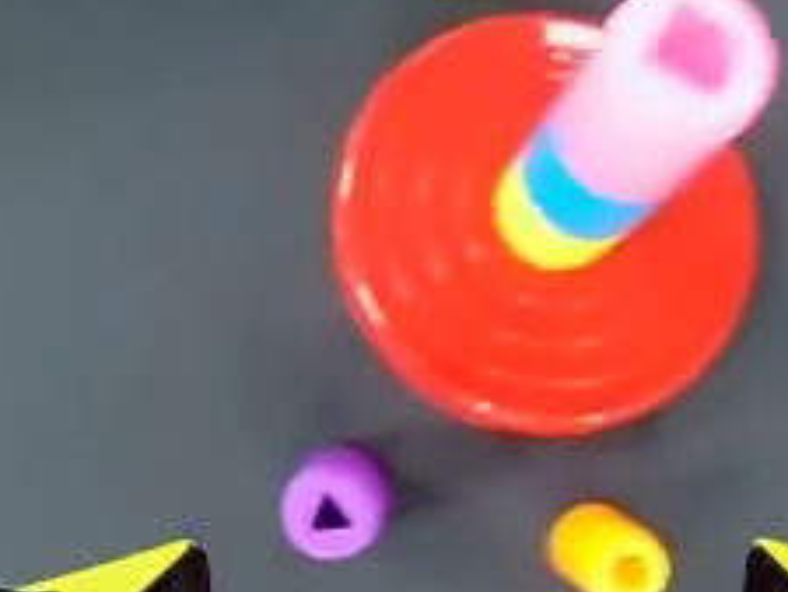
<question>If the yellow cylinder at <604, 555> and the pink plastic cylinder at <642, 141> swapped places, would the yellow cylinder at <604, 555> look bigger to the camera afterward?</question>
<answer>yes</answer>
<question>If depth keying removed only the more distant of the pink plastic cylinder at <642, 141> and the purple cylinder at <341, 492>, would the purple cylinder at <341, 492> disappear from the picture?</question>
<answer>yes</answer>
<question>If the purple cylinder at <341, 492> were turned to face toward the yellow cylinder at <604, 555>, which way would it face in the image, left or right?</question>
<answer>right</answer>
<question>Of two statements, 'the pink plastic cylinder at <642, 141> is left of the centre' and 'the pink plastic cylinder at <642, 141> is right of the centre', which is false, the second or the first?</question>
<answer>the first</answer>
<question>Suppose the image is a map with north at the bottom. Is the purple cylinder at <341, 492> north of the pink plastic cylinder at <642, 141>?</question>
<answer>yes</answer>
